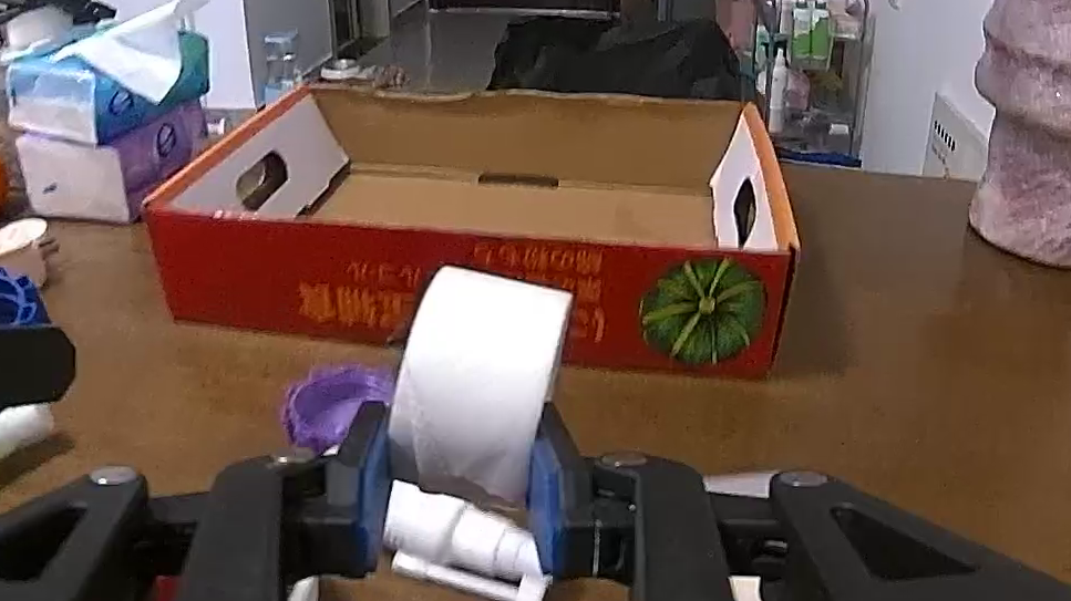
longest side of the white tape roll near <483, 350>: 3.7 cm.
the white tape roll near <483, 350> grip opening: 2.3 cm.
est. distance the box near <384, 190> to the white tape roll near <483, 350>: 48.1 cm.
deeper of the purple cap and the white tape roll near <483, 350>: The purple cap.
